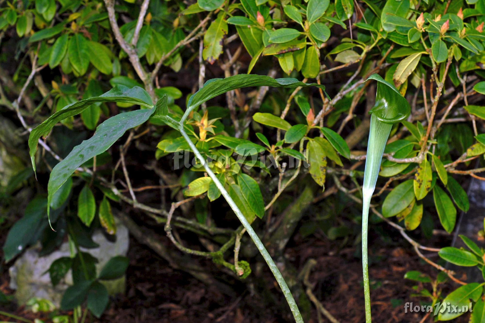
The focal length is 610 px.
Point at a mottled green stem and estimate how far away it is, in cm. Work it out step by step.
Location: (246, 226)
Endpoints: (180, 121), (302, 322)
Size in the image = √((302 − 180)² + (322 − 121)²) = 235 px
Actual size ≈ 26.9 cm
Distance from the camera = focal length × actual size ÷ size in the image = 610 × 26.9 ÷ 235 = 69.8 cm
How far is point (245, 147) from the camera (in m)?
0.986
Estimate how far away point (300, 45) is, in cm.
105.9
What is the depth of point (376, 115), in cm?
70.0
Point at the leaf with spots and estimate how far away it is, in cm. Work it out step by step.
Location: (83, 106)
Endpoints: (28, 137), (141, 88)
Size in the image = √((141 − 28)² + (137 − 88)²) = 123 px
Actual size ≈ 13.8 cm
Distance from the camera = focal length × actual size ÷ size in the image = 610 × 13.8 ÷ 123 = 68.4 cm
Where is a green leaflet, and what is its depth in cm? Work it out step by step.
Location: (239, 84)
Endpoints: (190, 96), (323, 86)
Size in the image = √((323 − 190)² + (96 − 86)²) = 133 px
Actual size ≈ 15.4 cm
Distance from the camera = focal length × actual size ÷ size in the image = 610 × 15.4 ÷ 133 = 70.6 cm
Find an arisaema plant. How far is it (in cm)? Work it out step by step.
Location: (375, 150)
Endpoints: (365, 320), (387, 82)
Size in the image = √((387 − 365)² + (320 − 82)²) = 239 px
Actual size ≈ 27.6 cm
Distance from the camera = focal length × actual size ÷ size in the image = 610 × 27.6 ÷ 239 = 70.4 cm
